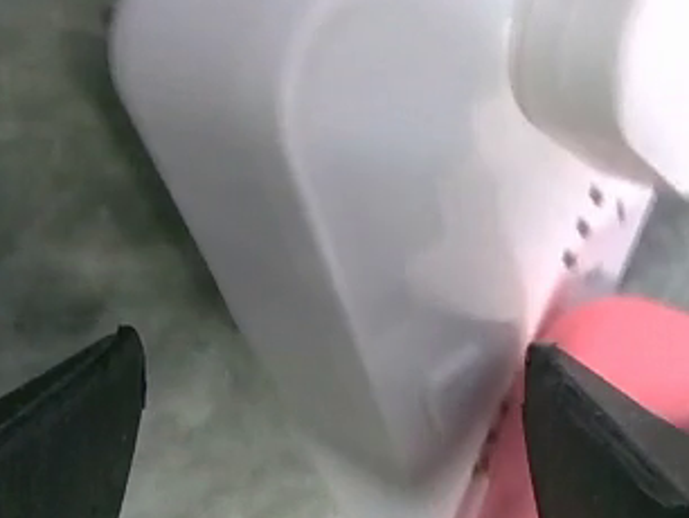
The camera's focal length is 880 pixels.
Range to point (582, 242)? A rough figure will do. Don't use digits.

Sixteen centimetres

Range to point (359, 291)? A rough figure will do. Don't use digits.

Twelve centimetres

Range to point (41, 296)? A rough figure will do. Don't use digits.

Fifteen centimetres

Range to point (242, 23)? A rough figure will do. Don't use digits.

Ten centimetres

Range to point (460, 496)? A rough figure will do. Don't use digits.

Fifteen centimetres

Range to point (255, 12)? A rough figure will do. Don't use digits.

Ten centimetres

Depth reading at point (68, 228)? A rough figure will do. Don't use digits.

Fourteen centimetres

